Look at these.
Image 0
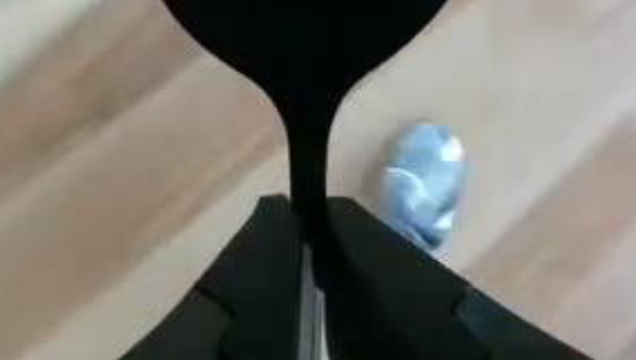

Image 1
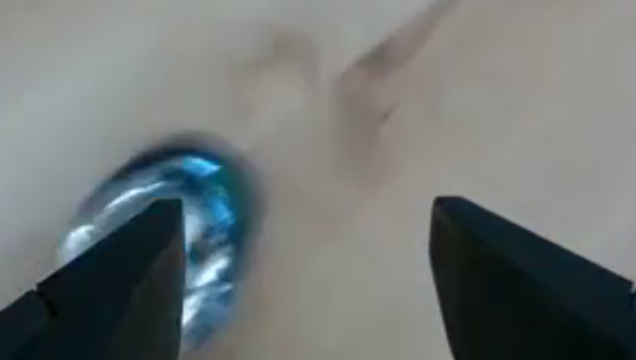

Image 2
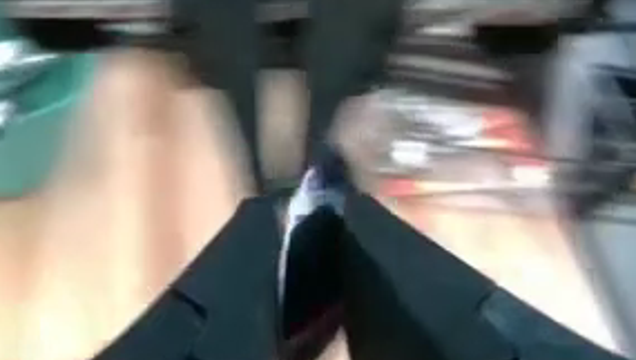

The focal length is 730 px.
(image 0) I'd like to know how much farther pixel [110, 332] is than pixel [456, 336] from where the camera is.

~16.6 centimeters.

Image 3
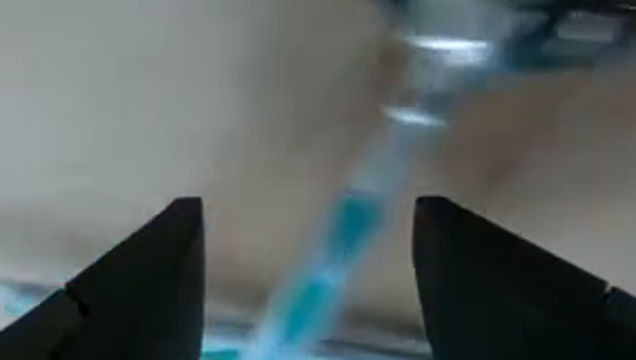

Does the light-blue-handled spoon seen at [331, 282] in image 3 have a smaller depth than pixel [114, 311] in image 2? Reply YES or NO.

YES.

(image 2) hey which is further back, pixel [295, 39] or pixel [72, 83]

Pixel [72, 83].

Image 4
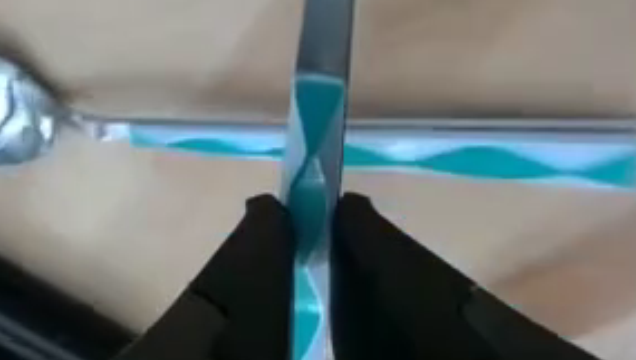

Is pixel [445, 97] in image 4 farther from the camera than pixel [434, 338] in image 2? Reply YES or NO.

YES.

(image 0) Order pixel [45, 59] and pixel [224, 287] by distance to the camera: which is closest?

Pixel [224, 287].

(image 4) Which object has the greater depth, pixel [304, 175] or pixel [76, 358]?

Pixel [76, 358].

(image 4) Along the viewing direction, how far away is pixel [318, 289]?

~9.4 centimeters.

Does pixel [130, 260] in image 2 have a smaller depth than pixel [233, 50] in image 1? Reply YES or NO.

NO.

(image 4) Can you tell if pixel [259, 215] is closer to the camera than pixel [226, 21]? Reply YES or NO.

YES.

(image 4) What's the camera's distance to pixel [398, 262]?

~8.4 centimeters.

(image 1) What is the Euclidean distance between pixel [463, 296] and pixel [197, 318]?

~9.7 centimeters.

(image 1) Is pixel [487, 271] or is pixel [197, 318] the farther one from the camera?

Pixel [197, 318].

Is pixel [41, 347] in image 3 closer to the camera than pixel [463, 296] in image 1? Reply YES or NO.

YES.

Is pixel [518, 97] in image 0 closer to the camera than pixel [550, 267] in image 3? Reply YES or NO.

NO.

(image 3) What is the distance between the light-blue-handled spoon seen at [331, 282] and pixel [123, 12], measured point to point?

~5.7 centimeters.

